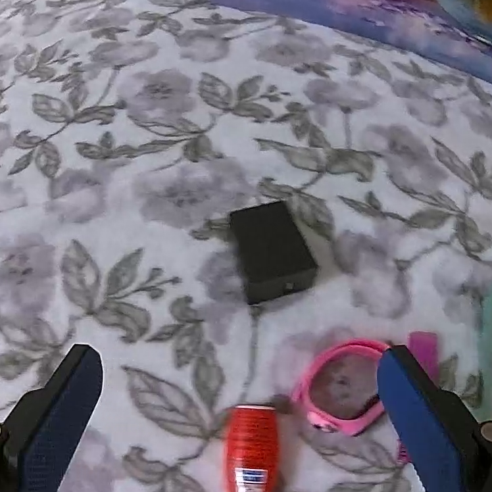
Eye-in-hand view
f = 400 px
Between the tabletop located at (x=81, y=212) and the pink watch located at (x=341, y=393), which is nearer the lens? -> The pink watch, it seems.
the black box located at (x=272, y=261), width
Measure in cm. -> roughly 4.2 cm
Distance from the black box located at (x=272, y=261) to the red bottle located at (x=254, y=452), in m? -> About 0.104 m, straight-line.
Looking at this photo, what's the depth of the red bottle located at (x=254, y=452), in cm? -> About 18.4 cm.
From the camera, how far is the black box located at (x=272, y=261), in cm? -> Its depth is about 22.4 cm.
